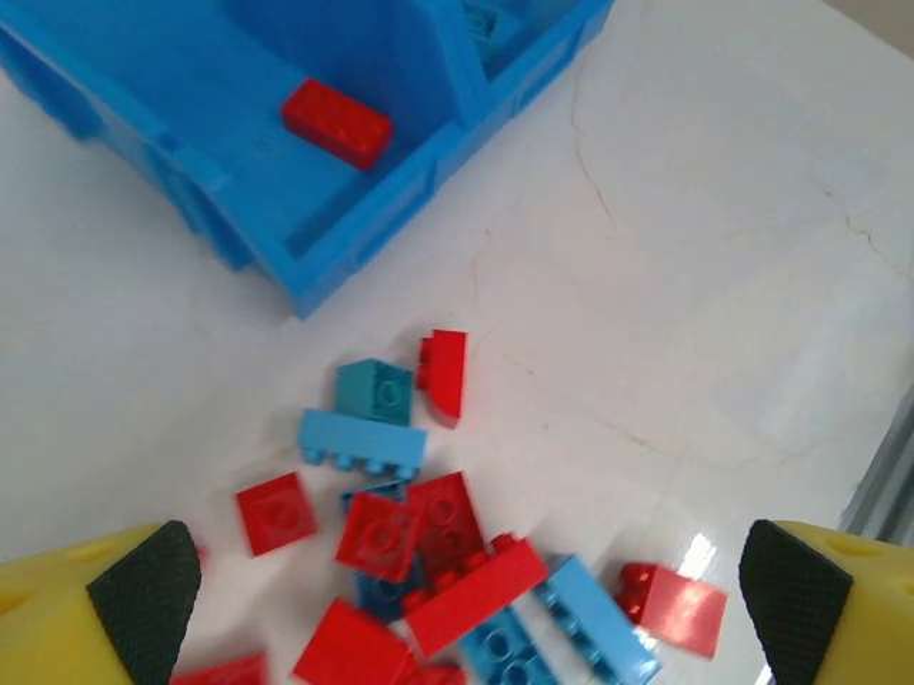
If someone pokes the left side of the red lego @ column 680, row 610 from the camera's perspective, does it slide farther or closer with respect to the small bright red plastic brick @ column 379, row 541?
Answer:
farther
Does the shallow translucent blue plastic bin @ column 182, row 84 appear somewhere other than right of the photo's centre?
Answer:
yes
Which way should a wrist camera swing, left or right, to re-center its view from the small bright red plastic brick @ column 379, row 541 to the red lego @ column 680, row 610?
Answer:
right
